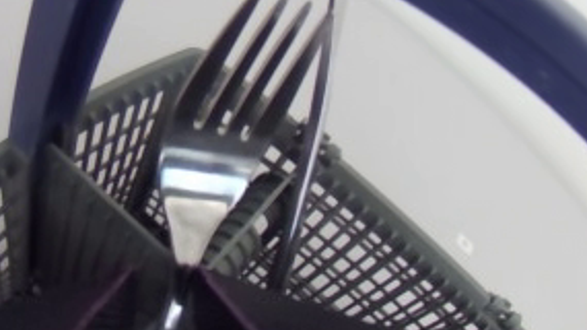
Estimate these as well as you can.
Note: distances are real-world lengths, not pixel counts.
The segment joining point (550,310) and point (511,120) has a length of 271 millimeters.
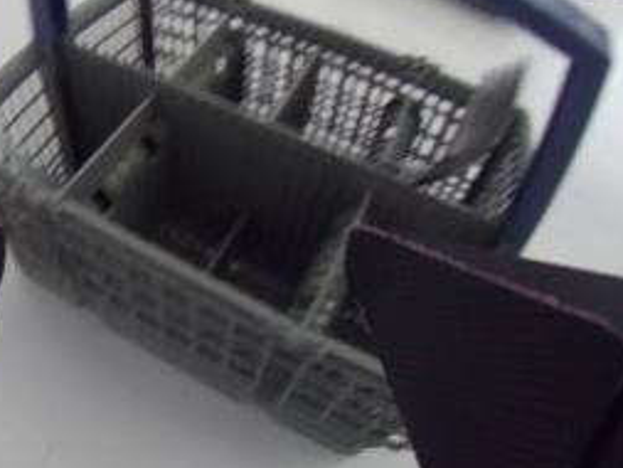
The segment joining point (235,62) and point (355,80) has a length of 64 millimeters.
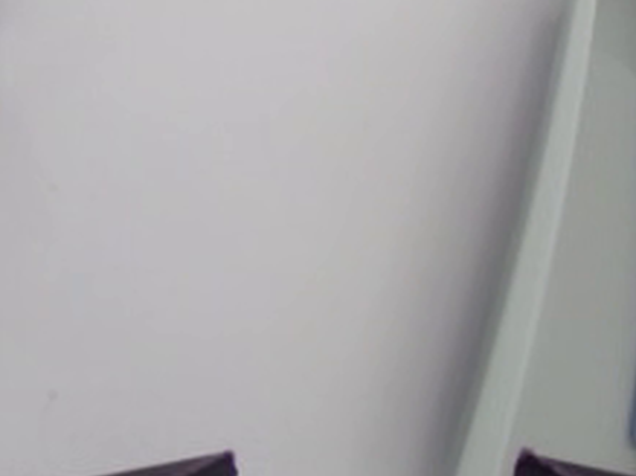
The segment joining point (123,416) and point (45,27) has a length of 196 millimeters.
